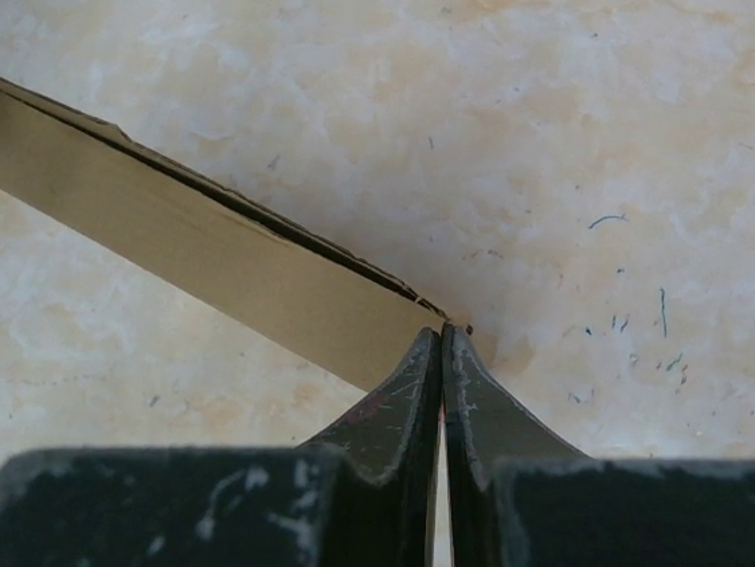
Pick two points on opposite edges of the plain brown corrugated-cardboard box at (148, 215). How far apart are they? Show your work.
Real span ~ 3.6 cm
Opposite edges: (125, 257), (178, 162)
Apparent span = sqrt((178 - 125)**2 + (257 - 162)**2) = 109 px
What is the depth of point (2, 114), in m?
0.201
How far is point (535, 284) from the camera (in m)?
0.302
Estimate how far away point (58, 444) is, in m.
0.312
